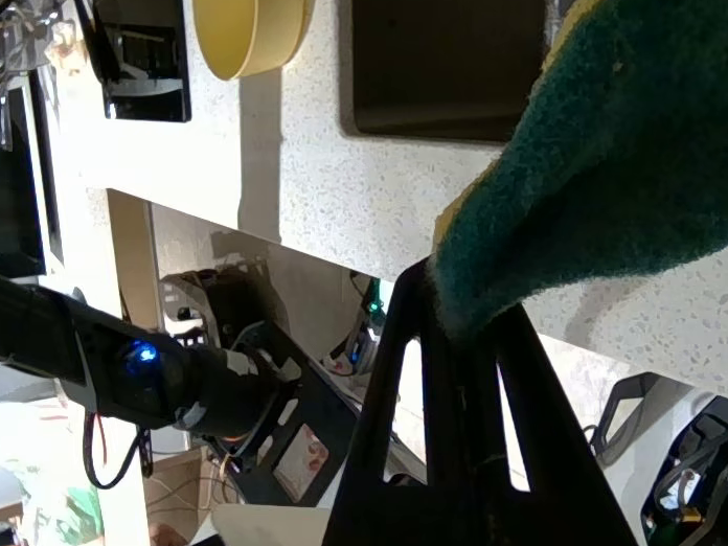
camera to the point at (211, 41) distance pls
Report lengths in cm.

59.6 cm

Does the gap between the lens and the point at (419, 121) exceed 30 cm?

yes

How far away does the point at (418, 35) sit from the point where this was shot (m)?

0.550 m

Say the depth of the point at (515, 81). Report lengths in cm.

60.7 cm

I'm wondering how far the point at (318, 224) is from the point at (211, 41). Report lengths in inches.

7.5 in

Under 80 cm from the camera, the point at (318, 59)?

yes

